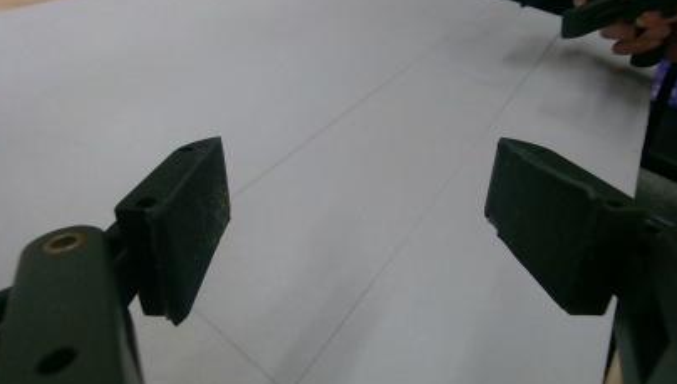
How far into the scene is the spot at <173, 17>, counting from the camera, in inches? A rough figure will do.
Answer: 13 in
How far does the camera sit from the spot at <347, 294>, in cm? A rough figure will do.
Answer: 17 cm
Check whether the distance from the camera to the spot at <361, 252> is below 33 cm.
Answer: yes
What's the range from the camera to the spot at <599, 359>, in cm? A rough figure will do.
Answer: 17 cm
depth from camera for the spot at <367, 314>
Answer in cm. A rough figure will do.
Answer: 17 cm
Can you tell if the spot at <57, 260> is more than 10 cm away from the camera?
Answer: no
